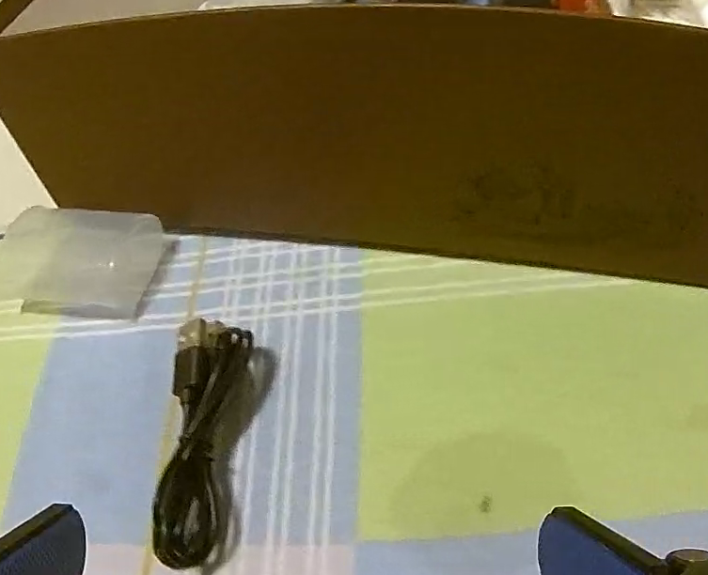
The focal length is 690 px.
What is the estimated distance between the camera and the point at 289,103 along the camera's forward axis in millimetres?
246

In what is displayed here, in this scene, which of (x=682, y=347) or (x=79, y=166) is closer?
(x=682, y=347)

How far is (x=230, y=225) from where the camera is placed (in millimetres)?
315

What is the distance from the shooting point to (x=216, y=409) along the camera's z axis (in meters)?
0.250

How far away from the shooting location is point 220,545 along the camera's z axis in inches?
9.04

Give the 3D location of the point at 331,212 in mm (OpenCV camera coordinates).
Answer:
(-9, -31, 290)

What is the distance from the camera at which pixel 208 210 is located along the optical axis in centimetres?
31.1

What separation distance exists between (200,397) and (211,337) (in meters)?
0.026

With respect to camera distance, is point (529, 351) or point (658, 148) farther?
point (529, 351)

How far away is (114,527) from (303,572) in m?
0.076

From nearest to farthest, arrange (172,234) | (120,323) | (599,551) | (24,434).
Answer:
1. (599,551)
2. (24,434)
3. (120,323)
4. (172,234)

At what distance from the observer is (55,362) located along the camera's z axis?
0.297 meters

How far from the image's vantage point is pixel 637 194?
9.21 inches

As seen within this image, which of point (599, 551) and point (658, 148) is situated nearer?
point (599, 551)

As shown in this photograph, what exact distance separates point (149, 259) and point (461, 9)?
0.615 ft

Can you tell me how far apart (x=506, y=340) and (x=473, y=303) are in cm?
2.2

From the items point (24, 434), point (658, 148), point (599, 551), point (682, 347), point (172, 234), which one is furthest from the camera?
point (172, 234)

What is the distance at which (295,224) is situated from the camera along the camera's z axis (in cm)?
30.3

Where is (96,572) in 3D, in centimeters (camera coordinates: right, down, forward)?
(-9.3, 10.3, 22.9)

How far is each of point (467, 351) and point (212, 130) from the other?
5.13 inches

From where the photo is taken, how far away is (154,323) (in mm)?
300

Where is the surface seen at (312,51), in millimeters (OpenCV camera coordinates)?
(-13, -78, 223)

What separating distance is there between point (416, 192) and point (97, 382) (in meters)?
0.155
